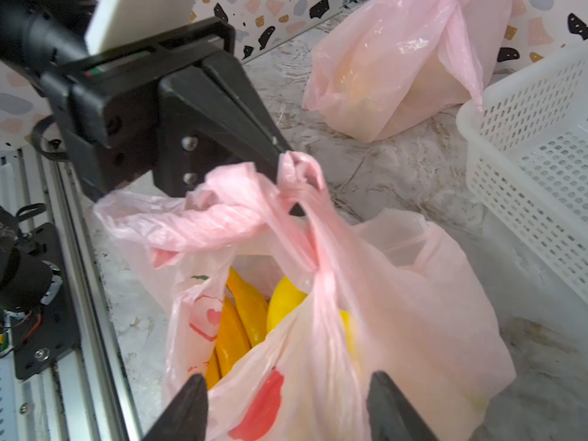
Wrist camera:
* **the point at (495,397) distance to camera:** 29.1 cm.
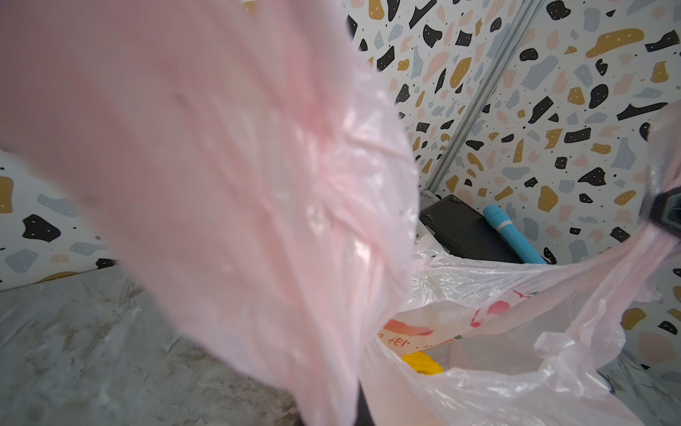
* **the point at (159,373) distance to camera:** 29.8 cm.
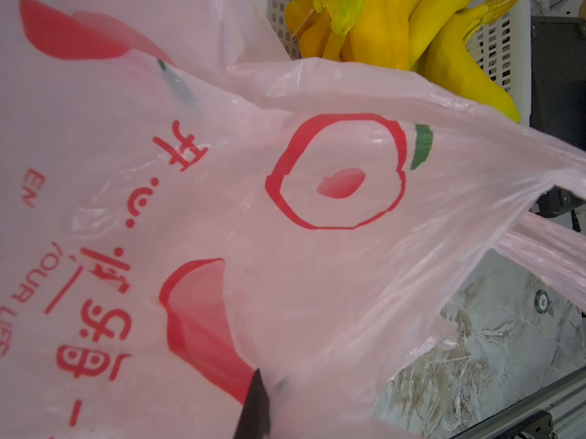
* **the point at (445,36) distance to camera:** 32.9 cm.
